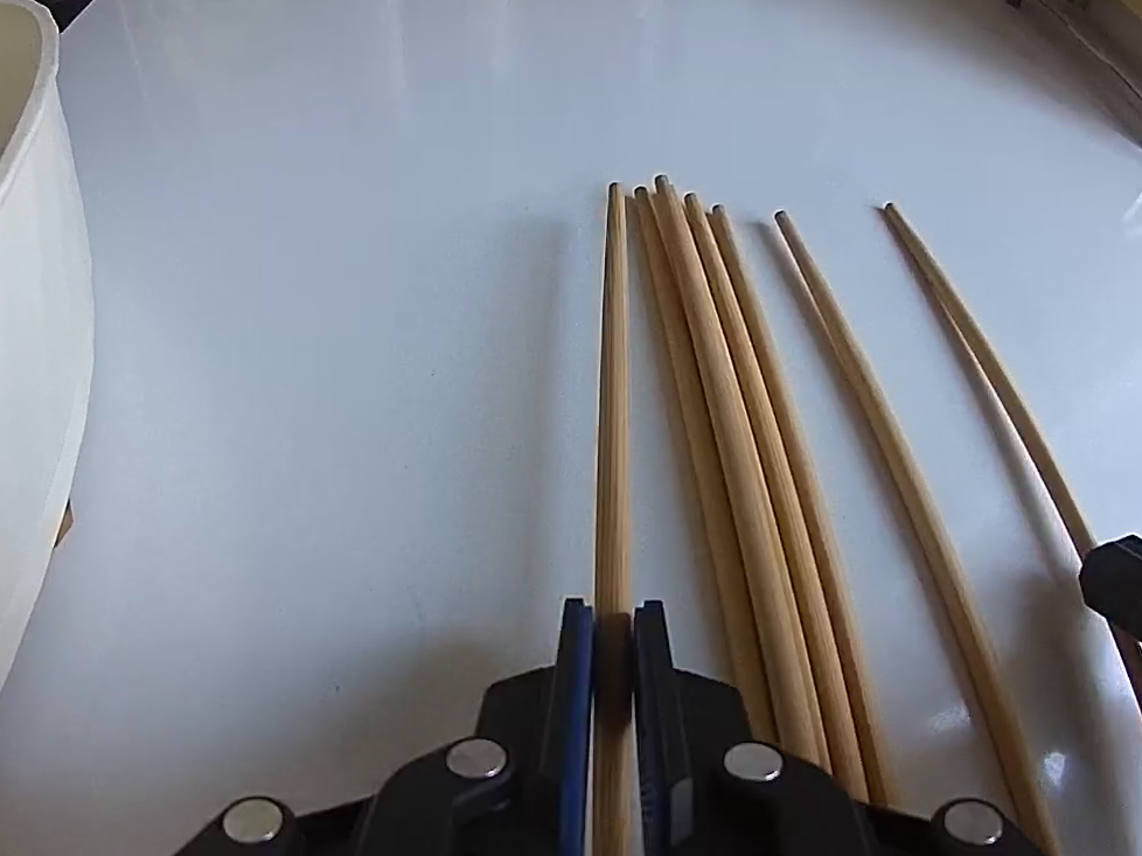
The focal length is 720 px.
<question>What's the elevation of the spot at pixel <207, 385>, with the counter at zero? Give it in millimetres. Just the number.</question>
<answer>0</answer>
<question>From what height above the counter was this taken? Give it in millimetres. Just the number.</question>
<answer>143</answer>
